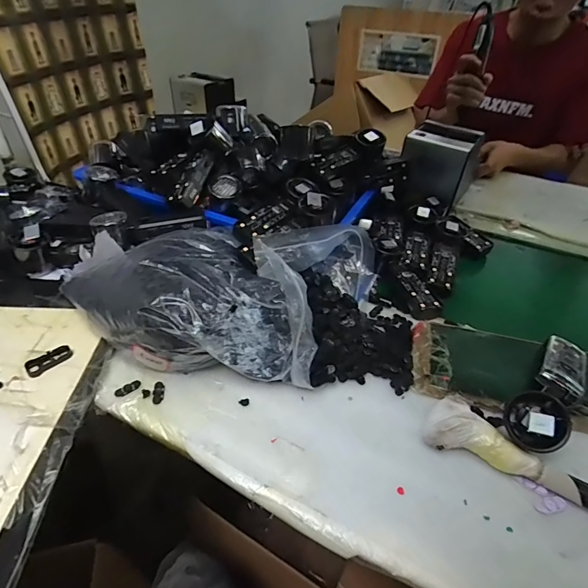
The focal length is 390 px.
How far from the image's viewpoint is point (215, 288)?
1.516ft

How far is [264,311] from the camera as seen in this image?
0.462 m

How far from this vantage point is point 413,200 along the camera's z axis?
813 mm

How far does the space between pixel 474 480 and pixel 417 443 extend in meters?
0.062

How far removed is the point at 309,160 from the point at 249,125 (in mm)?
136

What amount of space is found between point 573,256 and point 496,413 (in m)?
0.485

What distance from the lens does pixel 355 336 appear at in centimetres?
52.8

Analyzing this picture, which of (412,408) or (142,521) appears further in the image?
(142,521)

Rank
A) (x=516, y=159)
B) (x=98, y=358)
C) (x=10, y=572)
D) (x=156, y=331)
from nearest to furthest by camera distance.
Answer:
(x=10, y=572), (x=156, y=331), (x=98, y=358), (x=516, y=159)

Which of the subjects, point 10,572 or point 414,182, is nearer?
point 10,572

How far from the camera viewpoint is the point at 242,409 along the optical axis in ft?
1.469

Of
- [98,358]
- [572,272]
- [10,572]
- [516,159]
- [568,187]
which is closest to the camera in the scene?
[10,572]

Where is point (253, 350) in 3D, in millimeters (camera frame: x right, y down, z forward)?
(-47, 66, 455)

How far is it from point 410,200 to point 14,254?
28.15 inches

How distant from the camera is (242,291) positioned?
0.472 m

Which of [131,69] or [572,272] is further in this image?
[131,69]

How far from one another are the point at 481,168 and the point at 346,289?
623mm

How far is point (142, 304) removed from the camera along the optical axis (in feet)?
1.452

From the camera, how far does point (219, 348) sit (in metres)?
0.445

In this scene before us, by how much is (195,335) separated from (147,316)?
58 millimetres

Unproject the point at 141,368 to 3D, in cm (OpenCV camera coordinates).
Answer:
(-19.1, 9.3, 48.7)

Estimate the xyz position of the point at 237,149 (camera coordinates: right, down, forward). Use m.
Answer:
(-0.100, -0.258, 0.694)

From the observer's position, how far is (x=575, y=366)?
432 mm
